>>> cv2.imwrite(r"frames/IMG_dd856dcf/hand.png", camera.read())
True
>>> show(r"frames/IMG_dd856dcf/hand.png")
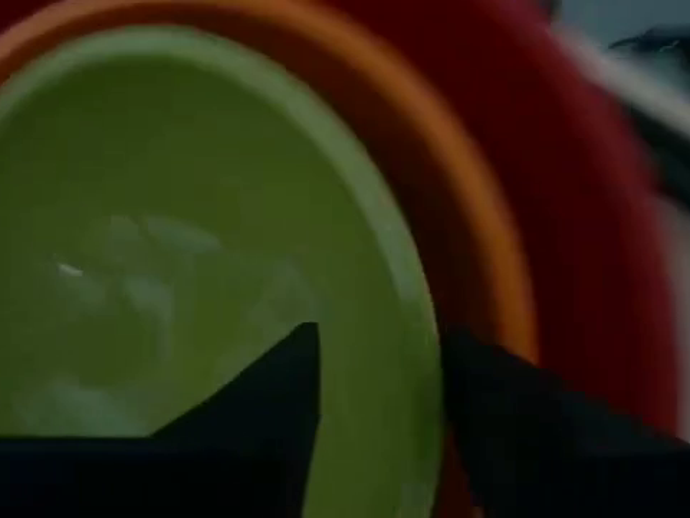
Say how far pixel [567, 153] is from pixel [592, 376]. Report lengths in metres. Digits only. 0.049
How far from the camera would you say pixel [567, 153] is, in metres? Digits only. 0.103
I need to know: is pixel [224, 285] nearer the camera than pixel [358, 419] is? No.
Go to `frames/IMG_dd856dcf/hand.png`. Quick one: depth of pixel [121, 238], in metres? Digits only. 0.156
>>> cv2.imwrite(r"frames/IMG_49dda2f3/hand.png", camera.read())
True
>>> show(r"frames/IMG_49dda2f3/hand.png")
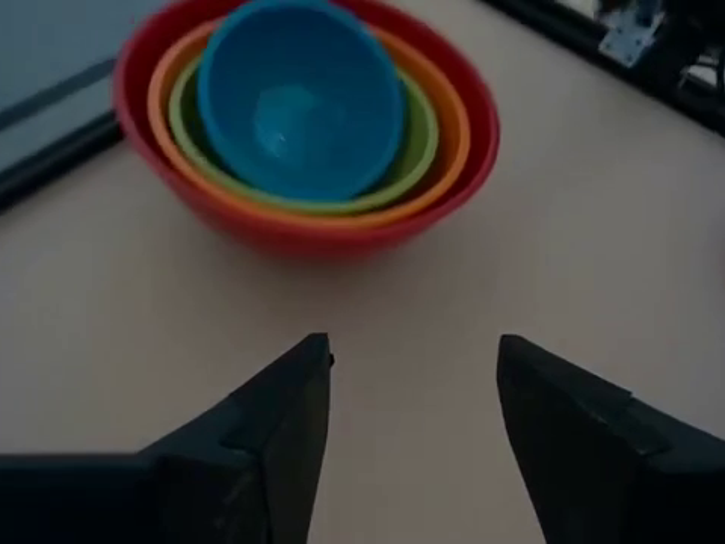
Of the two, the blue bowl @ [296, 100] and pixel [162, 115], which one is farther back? blue bowl @ [296, 100]
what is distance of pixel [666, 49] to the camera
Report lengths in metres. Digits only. 0.589
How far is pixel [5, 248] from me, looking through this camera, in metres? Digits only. 0.355
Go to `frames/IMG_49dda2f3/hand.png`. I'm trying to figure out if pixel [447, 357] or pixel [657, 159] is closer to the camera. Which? pixel [447, 357]
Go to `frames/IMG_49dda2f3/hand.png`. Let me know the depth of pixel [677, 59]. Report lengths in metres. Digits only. 0.591
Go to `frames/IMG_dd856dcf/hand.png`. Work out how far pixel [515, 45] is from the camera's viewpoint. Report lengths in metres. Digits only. 0.105
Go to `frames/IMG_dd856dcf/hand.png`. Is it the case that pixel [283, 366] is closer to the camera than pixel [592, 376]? Yes.
